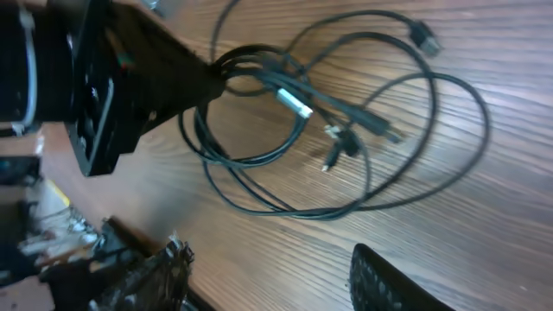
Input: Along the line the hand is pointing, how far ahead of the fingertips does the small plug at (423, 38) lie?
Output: About 19.4 centimeters along the axis.
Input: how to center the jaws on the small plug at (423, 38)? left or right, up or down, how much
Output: Jog 13.0 centimeters to the right and 6.2 centimeters up.
